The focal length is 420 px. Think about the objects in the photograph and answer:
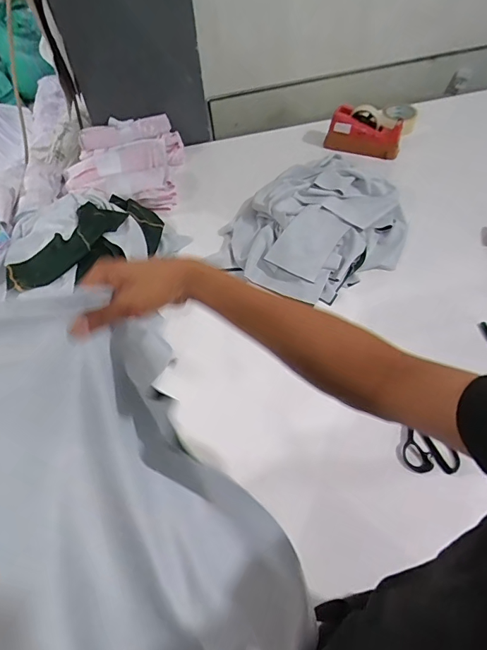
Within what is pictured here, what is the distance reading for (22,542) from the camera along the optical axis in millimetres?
334

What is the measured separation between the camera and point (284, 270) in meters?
0.903

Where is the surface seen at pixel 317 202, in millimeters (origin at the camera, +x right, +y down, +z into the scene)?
(169, -278, 954)

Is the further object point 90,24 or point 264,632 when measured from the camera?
point 90,24

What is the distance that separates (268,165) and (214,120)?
1.269ft

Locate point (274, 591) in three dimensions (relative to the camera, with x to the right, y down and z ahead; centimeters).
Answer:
(2.9, 24.4, 38.5)

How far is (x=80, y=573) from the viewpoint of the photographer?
1.139 ft

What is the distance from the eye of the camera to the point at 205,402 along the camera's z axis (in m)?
0.773

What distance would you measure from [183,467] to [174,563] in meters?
0.085

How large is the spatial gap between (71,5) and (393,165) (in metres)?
0.914

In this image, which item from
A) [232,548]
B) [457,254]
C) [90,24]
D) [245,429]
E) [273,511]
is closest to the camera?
[232,548]

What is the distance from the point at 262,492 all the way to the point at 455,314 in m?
1.171

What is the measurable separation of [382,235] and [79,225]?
0.674 metres

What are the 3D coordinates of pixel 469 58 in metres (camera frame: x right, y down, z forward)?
(0.924, -1.088, 1.714)

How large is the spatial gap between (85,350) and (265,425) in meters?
0.411

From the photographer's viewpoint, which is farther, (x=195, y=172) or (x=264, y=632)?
(x=195, y=172)

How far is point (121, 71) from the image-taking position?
3.719 ft

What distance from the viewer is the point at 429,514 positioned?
0.630m

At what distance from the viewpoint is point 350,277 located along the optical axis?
2.996 feet

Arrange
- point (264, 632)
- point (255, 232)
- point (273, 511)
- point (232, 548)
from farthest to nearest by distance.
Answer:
point (255, 232)
point (273, 511)
point (232, 548)
point (264, 632)

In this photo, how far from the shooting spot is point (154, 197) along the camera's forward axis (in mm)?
1072

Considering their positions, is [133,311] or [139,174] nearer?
[133,311]

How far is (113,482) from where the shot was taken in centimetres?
39.1
